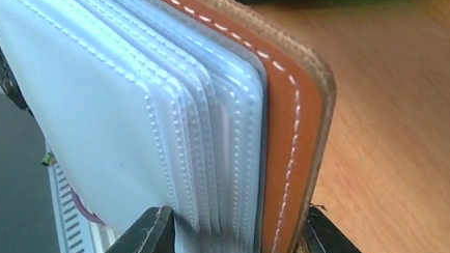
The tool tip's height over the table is 12in.
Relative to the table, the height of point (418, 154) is 0in.
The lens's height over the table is 15in.
